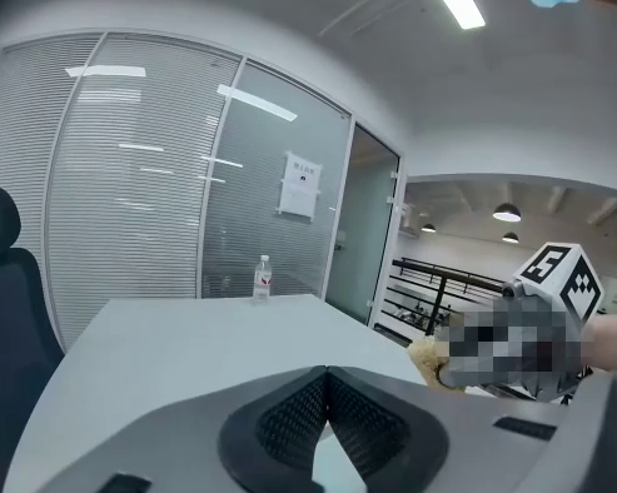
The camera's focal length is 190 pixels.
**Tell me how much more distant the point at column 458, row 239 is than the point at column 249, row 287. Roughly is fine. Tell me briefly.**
4 ft farther.

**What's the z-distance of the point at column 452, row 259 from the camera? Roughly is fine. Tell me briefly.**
It's about 8 ft away.

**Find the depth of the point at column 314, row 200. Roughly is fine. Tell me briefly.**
About 5 ft from the camera.

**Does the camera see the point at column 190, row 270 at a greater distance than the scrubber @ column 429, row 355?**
Yes.

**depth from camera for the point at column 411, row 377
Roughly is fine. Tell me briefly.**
1 ft from the camera.

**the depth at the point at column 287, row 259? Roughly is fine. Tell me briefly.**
The camera is 5 ft from the point at column 287, row 259.

